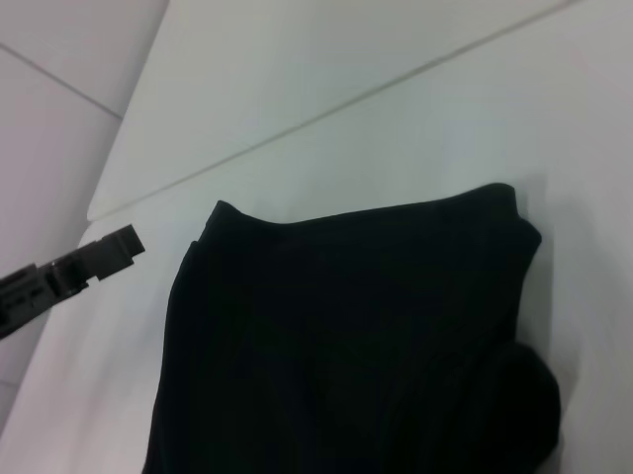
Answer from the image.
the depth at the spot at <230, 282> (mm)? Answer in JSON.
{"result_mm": 403}
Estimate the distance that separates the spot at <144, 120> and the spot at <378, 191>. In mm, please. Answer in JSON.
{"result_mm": 507}
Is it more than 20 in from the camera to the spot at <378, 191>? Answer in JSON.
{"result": false}
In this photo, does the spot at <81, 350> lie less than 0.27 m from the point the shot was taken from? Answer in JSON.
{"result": false}
